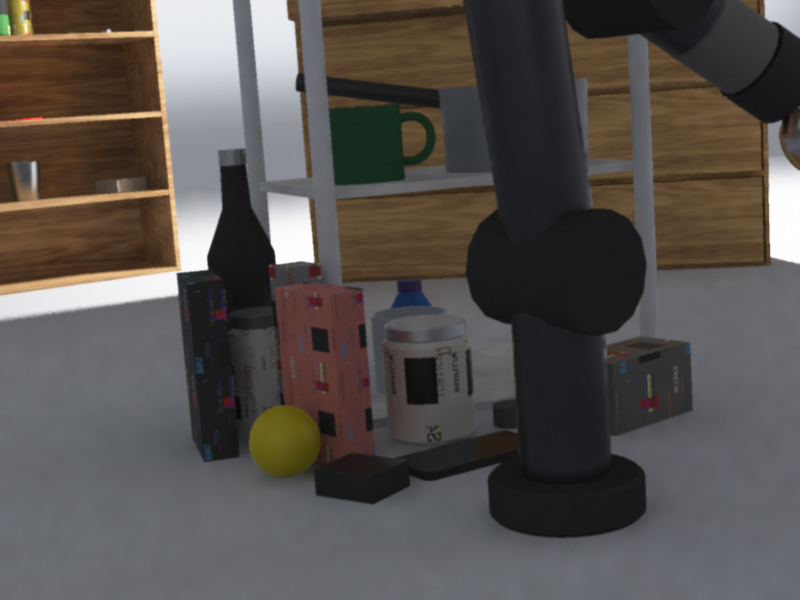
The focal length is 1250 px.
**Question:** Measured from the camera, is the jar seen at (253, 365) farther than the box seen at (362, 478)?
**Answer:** yes

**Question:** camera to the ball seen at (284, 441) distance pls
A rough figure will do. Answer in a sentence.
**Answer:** Its depth is about 1.1 metres.

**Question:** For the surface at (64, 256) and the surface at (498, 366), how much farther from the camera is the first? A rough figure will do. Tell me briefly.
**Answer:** 1.4 metres.

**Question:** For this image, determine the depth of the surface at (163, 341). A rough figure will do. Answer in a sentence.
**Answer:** I'd estimate 1.9 metres.

